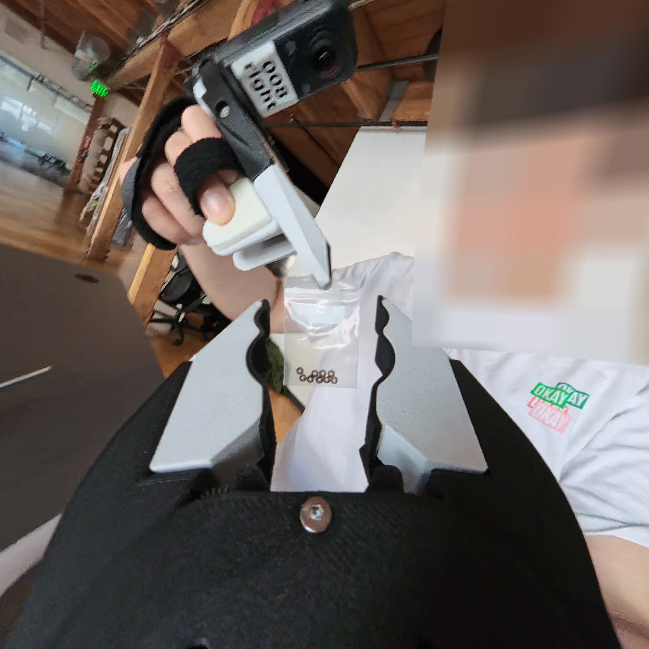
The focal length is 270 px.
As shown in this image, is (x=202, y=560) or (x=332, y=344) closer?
(x=202, y=560)

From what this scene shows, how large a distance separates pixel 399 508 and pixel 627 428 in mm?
349

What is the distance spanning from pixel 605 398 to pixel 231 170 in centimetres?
38.8

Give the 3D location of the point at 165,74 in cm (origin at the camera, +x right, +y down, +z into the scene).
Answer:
(-201.5, -316.7, 345.0)

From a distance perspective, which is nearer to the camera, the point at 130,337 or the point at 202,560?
the point at 202,560

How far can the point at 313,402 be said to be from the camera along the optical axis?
1.317 ft

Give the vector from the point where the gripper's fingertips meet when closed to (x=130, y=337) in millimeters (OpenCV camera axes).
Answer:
(-298, 34, 267)

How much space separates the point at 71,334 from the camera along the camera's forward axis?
0.355 meters

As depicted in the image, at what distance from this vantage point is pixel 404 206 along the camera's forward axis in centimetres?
253.9

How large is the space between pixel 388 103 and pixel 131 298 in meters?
3.225

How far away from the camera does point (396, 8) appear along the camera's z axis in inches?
85.87

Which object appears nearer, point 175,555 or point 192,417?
point 175,555

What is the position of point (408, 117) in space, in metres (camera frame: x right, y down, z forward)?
(0.834, -2.061, 2.716)

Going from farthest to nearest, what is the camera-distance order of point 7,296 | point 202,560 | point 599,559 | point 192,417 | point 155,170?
point 7,296 → point 599,559 → point 155,170 → point 192,417 → point 202,560

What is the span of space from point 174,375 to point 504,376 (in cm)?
36.1

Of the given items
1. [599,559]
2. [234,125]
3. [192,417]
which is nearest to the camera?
[192,417]

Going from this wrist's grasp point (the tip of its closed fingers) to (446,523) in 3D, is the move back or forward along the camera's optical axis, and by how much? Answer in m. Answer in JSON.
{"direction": "back", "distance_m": 0.104}

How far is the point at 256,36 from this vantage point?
0.561ft

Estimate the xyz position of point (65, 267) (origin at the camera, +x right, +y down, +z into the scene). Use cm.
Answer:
(-49.8, -10.9, 52.3)

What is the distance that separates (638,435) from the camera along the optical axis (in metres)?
0.252

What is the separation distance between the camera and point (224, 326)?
329.4 cm

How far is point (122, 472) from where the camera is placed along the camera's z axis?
61 mm

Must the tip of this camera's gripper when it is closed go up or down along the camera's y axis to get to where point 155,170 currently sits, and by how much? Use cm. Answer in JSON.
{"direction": "up", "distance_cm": 8.2}

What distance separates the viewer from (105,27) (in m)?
4.485

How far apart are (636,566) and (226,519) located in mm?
355

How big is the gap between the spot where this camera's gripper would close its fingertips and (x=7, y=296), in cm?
47.0

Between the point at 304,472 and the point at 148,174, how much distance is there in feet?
1.151
